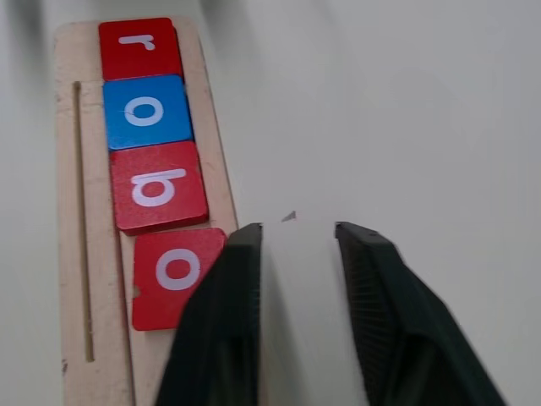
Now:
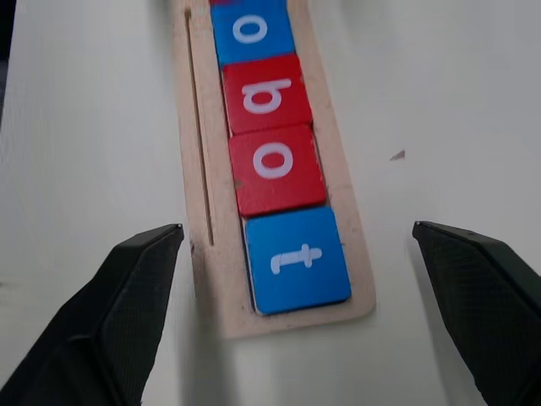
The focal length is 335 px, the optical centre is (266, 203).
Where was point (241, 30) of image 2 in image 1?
[134, 112]
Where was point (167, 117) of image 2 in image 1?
[47, 202]
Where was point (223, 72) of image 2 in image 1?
[112, 157]
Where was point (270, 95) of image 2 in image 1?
[162, 185]
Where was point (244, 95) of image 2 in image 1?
[134, 185]
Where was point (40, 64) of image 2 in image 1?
out of view
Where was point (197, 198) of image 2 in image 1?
[74, 304]
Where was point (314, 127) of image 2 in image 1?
[210, 218]
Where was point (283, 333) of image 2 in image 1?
out of view
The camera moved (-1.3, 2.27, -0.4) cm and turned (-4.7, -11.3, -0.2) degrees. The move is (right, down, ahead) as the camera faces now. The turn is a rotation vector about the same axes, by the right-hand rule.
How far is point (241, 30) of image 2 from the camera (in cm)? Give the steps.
Same point in image 1: (134, 112)
Lens distortion: small
Corrected for the turn = (134, 112) rotated by (4.7, 11.3, 0.2) degrees = (204, 87)
Parallax in y = 87 - 30 = 57 px
Pixels from centre = 87 - 203 = -116 px
Depth = (focal length × move down - pixels from centre × move ahead) / parallax = (335 × 2.27 - (-116) × (-0.4)) / 57 = (760.45 - 46.4) / 57 = 714.05 / 57 = 12.5 cm
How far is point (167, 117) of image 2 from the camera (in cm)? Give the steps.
Same point in image 1: (47, 202)
Lens distortion: small
Corrected for the turn = (47, 202) rotated by (4.7, 11.3, 0.2) degrees = (131, 175)
Parallax in y = 175 - 117 = 58 px
Pixels from centre = 175 - 203 = -28 px
Depth = (focal length × move down - pixels from centre × move ahead) / parallax = (335 × 2.27 - (-28) × (-0.4)) / 58 = (760.45 - 11.2) / 58 = 749.25 / 58 = 12.9 cm
